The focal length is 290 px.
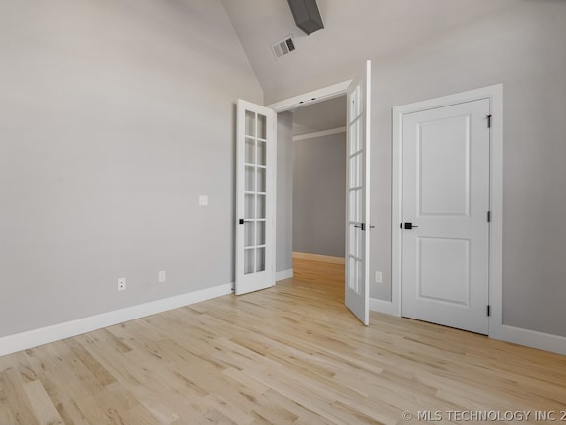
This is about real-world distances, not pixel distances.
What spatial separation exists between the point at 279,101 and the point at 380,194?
1.96 m

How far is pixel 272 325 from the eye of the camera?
2662mm

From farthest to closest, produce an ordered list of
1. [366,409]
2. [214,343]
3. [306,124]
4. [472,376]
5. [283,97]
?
[306,124] → [283,97] → [214,343] → [472,376] → [366,409]

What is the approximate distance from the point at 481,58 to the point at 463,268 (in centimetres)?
181

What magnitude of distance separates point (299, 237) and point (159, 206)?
4207 mm

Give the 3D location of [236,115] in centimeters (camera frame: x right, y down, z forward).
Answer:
(-62, -127, 379)

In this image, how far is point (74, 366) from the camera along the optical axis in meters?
1.93

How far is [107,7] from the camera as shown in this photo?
263 cm

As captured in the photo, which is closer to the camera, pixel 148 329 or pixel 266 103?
pixel 148 329

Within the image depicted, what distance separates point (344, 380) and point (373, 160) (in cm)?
219

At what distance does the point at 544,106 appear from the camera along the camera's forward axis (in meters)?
2.27

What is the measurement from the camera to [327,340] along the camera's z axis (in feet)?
7.77

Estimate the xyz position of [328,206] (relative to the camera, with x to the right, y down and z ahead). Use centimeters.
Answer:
(99, -13, 637)

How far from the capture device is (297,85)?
3.79 m

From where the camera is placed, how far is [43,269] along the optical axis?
7.40ft

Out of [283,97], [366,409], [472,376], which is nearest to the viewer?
[366,409]

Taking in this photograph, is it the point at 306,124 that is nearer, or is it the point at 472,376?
the point at 472,376

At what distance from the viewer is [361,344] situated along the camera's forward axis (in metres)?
2.31

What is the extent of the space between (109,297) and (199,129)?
2.01 meters

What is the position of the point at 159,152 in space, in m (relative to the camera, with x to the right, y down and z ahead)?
(-1.30, -0.63, 3.02)

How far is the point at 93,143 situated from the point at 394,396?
2984 millimetres

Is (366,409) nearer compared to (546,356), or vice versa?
(366,409)

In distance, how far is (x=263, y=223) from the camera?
4.10 m
